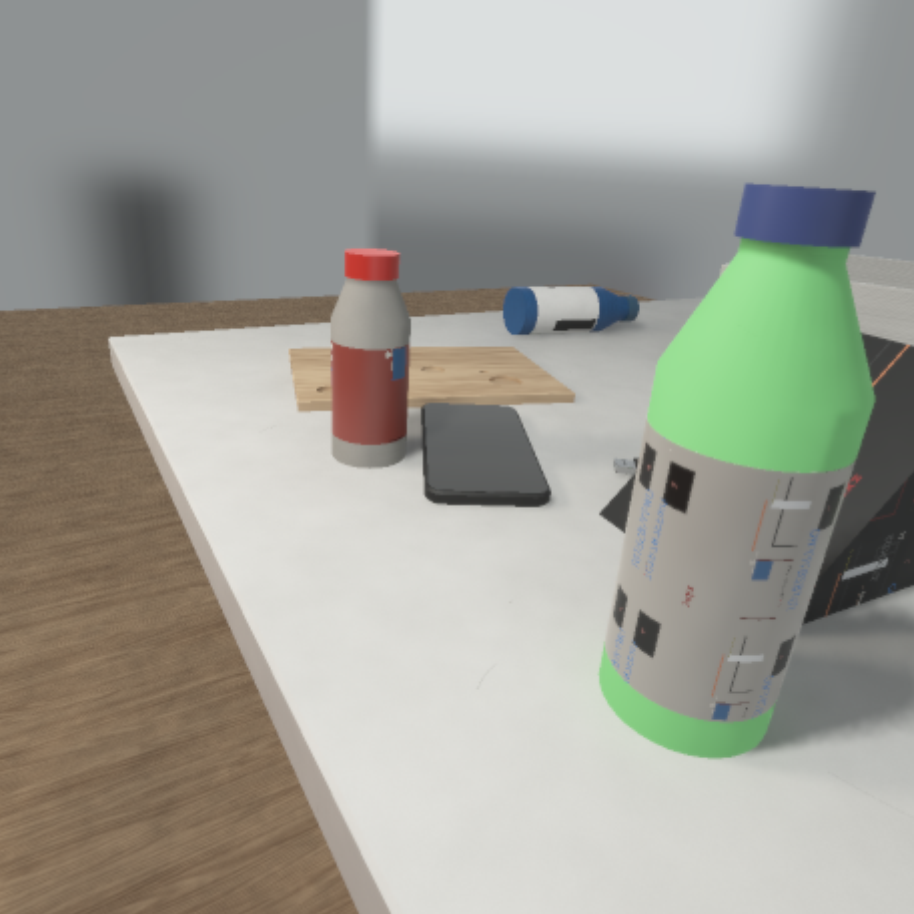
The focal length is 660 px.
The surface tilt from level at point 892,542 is 90 deg.
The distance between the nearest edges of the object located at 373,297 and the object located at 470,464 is 0.010 m.
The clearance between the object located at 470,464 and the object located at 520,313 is 0.239 m.
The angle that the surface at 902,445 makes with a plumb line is 45 deg.
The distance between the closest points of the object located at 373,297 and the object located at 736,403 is 0.181 m.
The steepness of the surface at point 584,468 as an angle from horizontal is 0 deg.
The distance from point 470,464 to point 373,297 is 0.108 m.
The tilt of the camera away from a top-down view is 66 deg.
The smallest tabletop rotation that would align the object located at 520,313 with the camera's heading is 65 deg.
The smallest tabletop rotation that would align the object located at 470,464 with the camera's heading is 5 deg.
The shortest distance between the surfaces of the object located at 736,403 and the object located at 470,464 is 0.107 m.
